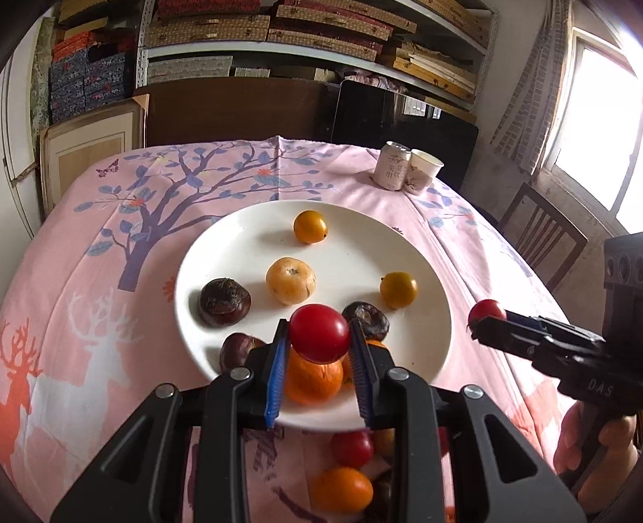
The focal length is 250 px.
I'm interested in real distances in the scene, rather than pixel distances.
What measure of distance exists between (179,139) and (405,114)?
1098 millimetres

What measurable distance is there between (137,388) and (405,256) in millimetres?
304

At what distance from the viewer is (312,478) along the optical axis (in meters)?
0.125

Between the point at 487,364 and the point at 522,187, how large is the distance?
2.787 feet

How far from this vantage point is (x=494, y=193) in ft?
4.098

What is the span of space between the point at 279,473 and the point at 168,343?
0.449 feet

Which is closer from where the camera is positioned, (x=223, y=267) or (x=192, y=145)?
(x=223, y=267)

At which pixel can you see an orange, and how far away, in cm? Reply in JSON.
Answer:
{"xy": [311, 380], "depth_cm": 14.3}

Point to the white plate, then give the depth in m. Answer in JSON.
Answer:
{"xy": [240, 250], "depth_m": 0.253}

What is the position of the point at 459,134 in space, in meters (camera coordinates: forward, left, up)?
(1.202, -0.834, 0.772)

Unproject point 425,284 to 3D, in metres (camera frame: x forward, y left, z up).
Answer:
(0.254, -0.113, -0.025)

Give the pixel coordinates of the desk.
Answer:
(78, 283)

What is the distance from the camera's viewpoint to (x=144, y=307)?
19.0 centimetres

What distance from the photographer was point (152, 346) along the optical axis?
167 mm

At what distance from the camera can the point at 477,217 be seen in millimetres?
462

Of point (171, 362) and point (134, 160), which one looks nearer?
point (171, 362)

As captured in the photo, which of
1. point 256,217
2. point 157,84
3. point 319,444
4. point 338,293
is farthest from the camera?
point 157,84

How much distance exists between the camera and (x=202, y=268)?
0.210 m

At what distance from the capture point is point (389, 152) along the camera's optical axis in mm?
440

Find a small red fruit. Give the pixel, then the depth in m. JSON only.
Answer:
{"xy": [320, 338], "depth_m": 0.104}

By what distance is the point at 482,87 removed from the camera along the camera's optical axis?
112.1 cm
